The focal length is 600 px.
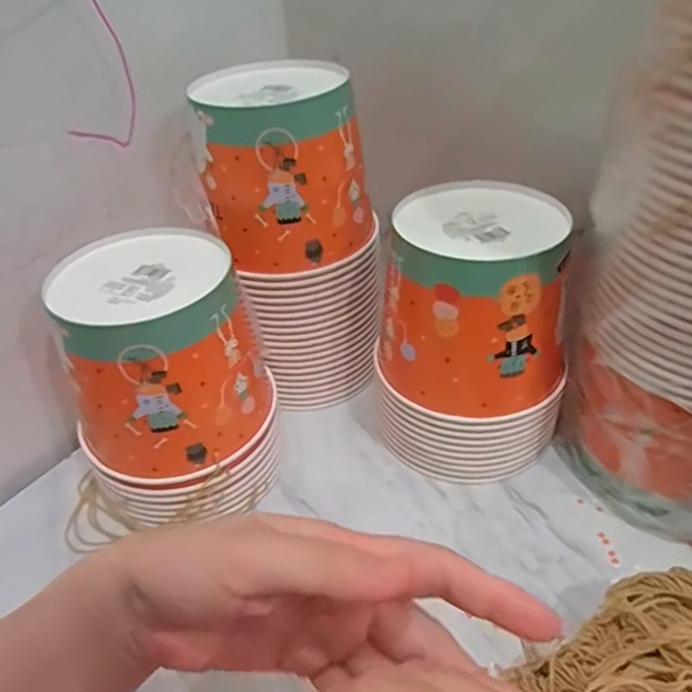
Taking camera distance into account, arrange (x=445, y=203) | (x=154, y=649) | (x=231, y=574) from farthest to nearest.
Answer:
1. (x=445, y=203)
2. (x=154, y=649)
3. (x=231, y=574)

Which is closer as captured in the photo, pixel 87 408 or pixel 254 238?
pixel 87 408

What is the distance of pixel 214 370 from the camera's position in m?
0.42

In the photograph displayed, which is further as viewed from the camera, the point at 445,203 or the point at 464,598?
the point at 445,203

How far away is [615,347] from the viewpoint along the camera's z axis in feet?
1.32

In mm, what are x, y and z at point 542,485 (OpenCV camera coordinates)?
(166, 118, 502)

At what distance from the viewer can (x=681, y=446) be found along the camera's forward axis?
412 millimetres

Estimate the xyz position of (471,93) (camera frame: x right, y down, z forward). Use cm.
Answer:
(11.6, -23.2, 54.9)

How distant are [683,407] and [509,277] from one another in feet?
0.46

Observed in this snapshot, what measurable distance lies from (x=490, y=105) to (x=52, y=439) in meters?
0.51

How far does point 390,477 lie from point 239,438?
0.466ft

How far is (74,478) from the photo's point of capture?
0.54 m

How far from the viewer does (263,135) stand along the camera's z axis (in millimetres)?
434

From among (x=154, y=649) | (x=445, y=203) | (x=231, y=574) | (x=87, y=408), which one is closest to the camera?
(x=231, y=574)

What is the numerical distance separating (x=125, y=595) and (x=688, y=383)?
1.115 ft

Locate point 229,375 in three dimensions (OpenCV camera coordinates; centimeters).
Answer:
(-8.5, 2.2, 43.5)

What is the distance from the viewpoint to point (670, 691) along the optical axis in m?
0.30

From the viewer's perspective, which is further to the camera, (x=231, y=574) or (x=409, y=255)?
(x=409, y=255)

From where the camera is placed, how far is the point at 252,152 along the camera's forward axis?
44.3cm

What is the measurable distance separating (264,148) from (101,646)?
33.5cm

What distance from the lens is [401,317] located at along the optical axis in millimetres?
452

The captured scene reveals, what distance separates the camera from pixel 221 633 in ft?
0.79

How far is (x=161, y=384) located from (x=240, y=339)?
0.221ft
